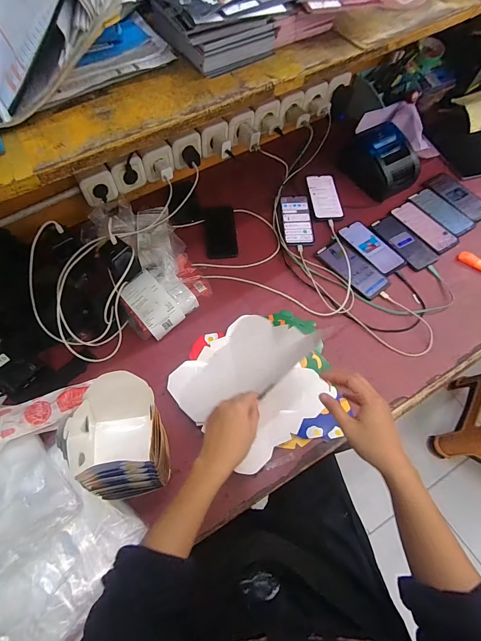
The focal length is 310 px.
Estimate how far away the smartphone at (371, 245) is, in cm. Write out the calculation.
Edges: (345, 227), (396, 270)
Actual size across the line of sight ~ 16.6 cm
Size in pixels = sqrt((396 - 345)**2 + (270 - 227)**2) = 67 px
Distance = focal length * actual size / size in pixels = 310 * 16.6 / 67 = 76.8 cm
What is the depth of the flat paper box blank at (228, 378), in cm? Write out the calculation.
Edges: (176, 403), (321, 341)
Actual size across the line of sight ~ 30.0 cm
Size in pixels = sqrt((321 - 176)**2 + (403 - 341)**2) = 158 px
Distance = focal length * actual size / size in pixels = 310 * 30.0 / 158 = 58.9 cm
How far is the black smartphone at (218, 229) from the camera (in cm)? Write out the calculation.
Edges: (217, 206), (222, 259)
Actual size across the line of sight ~ 13.8 cm
Size in pixels = sqrt((222 - 217)**2 + (259 - 206)**2) = 53 px
Distance = focal length * actual size / size in pixels = 310 * 13.8 / 53 = 80.7 cm
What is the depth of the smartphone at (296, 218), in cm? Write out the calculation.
Edges: (293, 196), (300, 245)
Actual size across the line of sight ~ 13.0 cm
Size in pixels = sqrt((300 - 293)**2 + (245 - 196)**2) = 49 px
Distance = focal length * actual size / size in pixels = 310 * 13.0 / 49 = 82.2 cm
